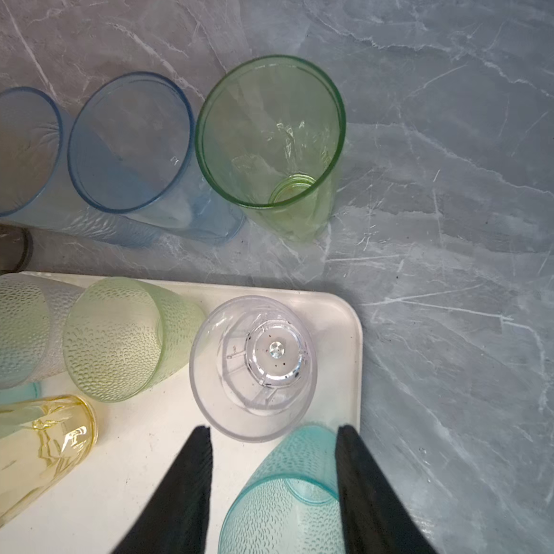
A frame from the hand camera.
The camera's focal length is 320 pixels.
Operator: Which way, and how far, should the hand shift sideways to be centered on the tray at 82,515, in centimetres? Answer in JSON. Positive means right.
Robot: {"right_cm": -18.2}
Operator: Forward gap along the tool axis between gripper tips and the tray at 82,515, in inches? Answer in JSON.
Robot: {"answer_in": 4.2}
